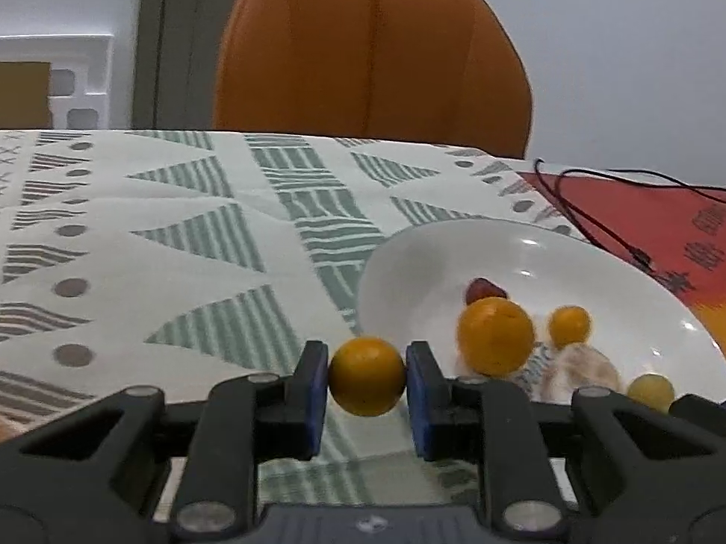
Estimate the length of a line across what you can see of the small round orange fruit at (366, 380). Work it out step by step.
True size ≈ 2.0 cm
Opposite edges: (366, 337), (366, 416)
Size in pixels = 416 − 337 = 79 px
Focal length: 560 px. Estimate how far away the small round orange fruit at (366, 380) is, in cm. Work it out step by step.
Depth = focal length × true size / size in pixels = 560 × 2.0 / 79 = 14.2 cm
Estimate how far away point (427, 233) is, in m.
0.312
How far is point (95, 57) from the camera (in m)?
1.424
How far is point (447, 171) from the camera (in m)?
0.492
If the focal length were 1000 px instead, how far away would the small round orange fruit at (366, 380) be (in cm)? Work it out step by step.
Depth = focal length × true size / size in pixels = 1000 × 2.0 / 79 = 25.3 cm
